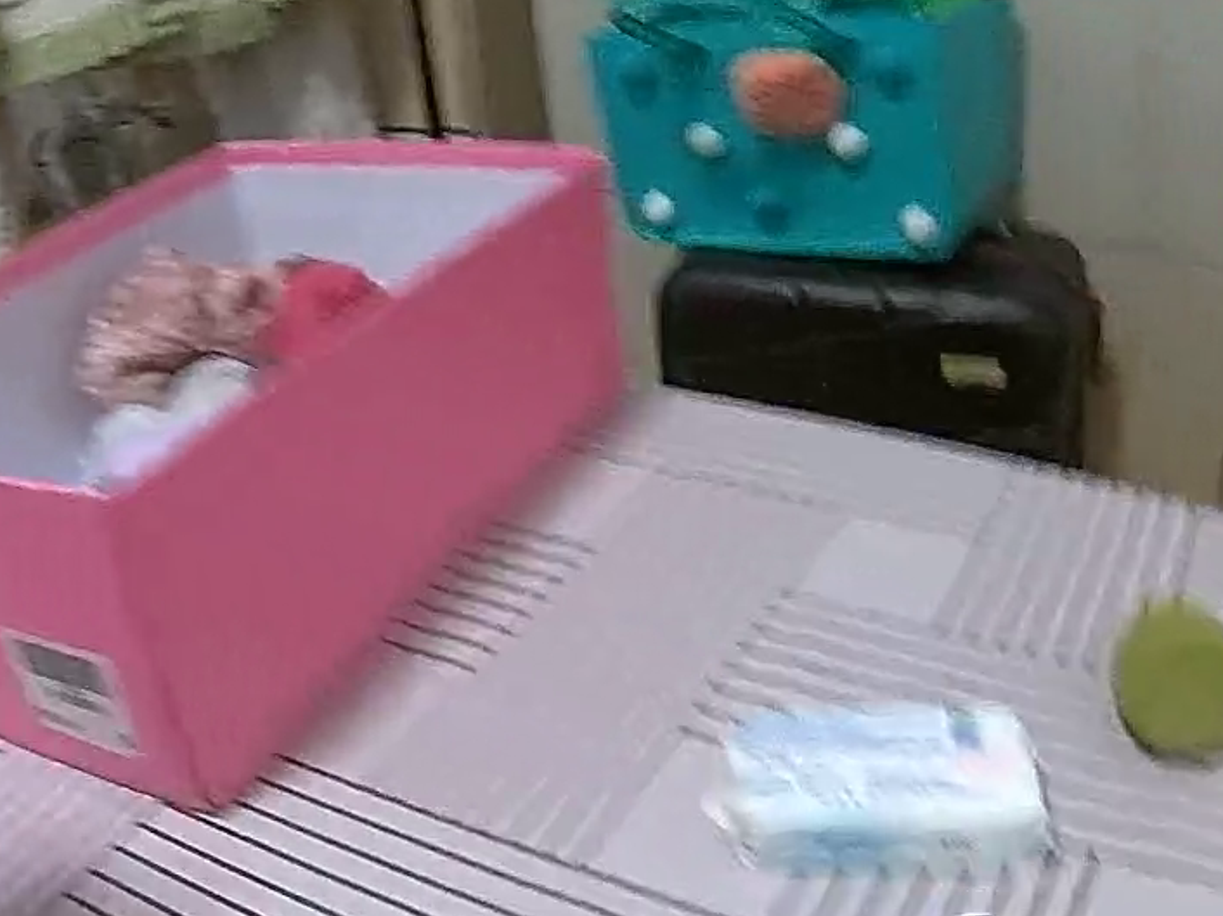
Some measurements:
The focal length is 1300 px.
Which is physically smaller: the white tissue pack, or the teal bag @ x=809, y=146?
white tissue pack
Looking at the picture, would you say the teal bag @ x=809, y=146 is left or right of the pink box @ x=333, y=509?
right
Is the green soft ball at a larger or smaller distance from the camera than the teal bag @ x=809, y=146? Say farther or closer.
closer
